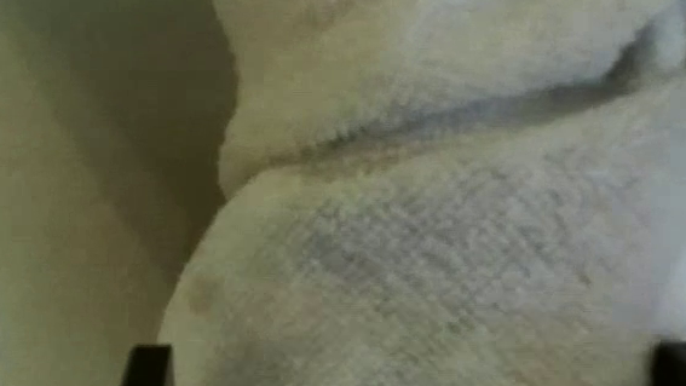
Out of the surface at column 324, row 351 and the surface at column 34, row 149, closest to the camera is the surface at column 324, row 351.
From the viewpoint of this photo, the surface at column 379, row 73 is 0.138 meters away.
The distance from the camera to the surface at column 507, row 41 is 0.140 meters.
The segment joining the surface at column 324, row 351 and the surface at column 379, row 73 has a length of 0.045 meters.
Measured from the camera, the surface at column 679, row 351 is 0.155 meters away.
